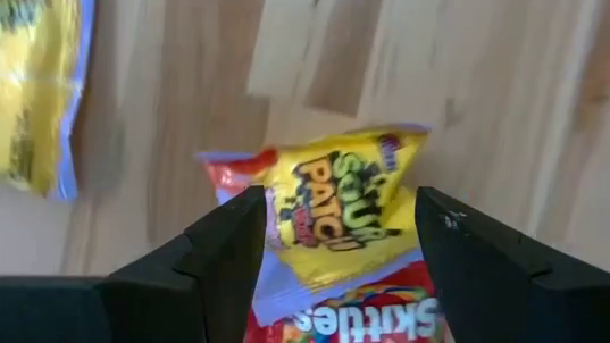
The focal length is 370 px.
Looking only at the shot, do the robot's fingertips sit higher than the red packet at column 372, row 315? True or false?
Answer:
True.
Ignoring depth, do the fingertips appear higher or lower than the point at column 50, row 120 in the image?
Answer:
Lower.
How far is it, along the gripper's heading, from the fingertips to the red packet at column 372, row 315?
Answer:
0.009m.
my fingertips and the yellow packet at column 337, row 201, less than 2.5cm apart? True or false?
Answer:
True.
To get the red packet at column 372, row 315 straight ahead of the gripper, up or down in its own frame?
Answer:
Down.
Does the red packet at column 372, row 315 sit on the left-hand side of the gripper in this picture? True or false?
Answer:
False.
